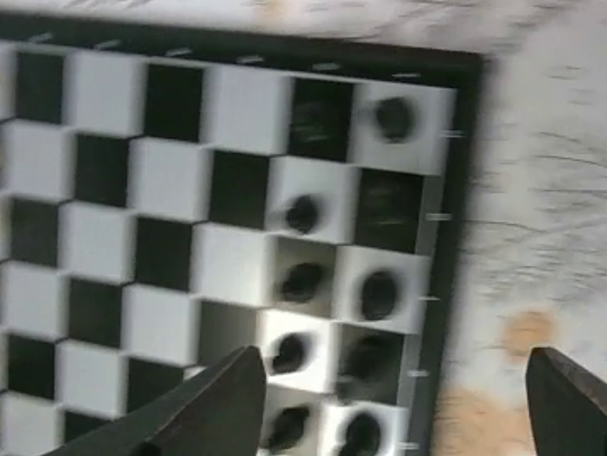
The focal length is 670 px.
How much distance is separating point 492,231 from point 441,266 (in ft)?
0.092

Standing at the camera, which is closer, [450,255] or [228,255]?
[450,255]

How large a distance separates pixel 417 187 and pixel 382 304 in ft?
0.159

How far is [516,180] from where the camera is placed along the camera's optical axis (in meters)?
0.259

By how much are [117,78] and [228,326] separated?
0.372ft

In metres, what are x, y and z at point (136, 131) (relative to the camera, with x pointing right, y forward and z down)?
(-0.069, 0.295, -0.040)

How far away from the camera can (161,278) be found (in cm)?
29.6

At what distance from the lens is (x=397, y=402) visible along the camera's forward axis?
10.43 inches

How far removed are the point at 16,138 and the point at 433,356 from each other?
20.6cm

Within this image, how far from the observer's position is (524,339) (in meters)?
0.262

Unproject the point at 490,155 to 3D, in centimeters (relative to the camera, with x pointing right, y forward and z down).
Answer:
(7.5, 26.2, -2.9)

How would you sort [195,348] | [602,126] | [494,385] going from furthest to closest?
[195,348] > [494,385] > [602,126]

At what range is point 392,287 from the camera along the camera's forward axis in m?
0.261

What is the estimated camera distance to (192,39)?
0.931ft

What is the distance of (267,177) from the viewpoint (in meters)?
0.277

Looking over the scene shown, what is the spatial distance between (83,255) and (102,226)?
17mm

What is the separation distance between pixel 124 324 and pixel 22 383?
0.210 ft

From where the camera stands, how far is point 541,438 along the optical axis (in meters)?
0.130

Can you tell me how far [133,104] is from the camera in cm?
29.4

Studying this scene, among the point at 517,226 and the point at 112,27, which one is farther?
the point at 112,27

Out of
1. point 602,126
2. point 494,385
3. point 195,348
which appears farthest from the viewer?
point 195,348

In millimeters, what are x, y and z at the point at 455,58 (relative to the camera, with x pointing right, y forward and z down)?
(57, 250, -64)

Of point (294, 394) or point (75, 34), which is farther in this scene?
point (75, 34)
